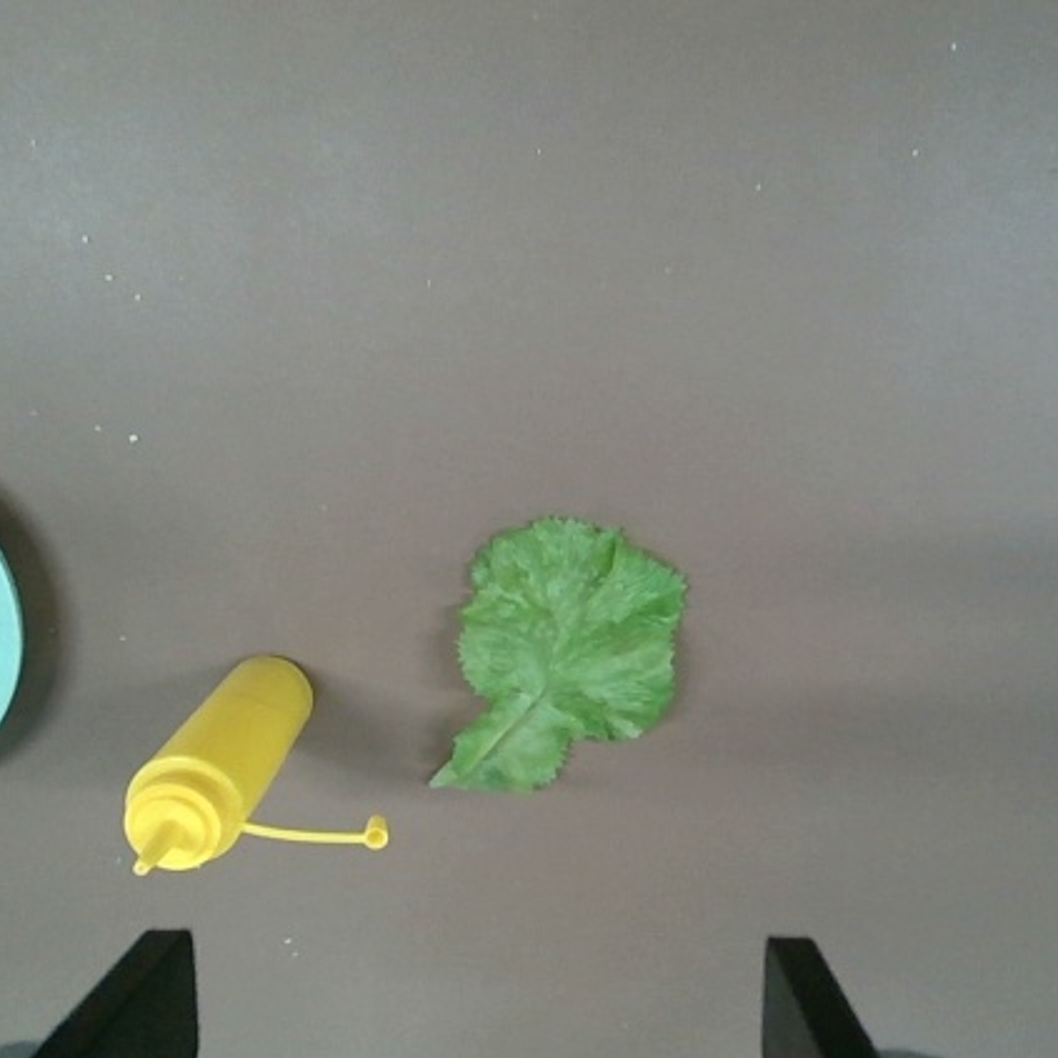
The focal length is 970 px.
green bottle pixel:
Green bottle not visible.
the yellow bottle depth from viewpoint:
39.5 cm.
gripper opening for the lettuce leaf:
11.2 cm.
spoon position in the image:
Not in this picture.
